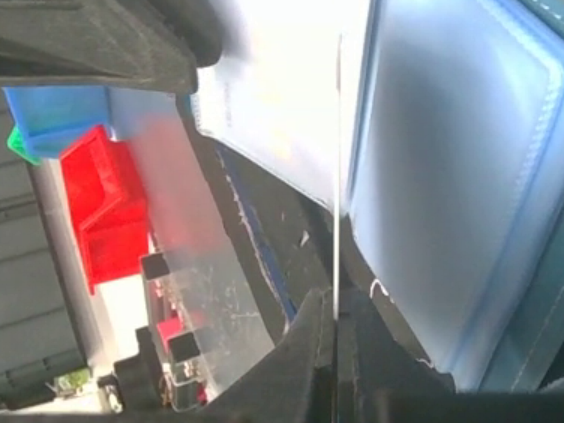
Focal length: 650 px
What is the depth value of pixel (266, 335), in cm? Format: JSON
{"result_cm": 39.3}

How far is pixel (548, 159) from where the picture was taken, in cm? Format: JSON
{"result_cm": 10.4}

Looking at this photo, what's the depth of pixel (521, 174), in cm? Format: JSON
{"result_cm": 11.1}

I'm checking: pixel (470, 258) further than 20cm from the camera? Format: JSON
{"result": false}

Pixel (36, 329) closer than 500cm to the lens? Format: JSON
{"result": true}

